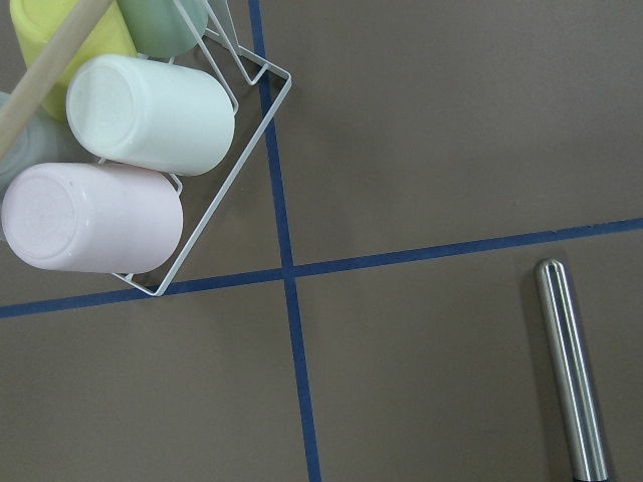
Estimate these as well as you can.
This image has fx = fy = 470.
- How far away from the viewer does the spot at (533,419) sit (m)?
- 0.384 metres
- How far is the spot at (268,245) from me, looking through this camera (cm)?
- 40.6 centimetres
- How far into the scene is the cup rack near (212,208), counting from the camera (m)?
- 0.408 metres
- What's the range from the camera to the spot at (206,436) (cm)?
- 38.3 centimetres
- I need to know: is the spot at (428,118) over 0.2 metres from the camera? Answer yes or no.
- yes
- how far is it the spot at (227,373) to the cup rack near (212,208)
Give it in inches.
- 5.6 inches
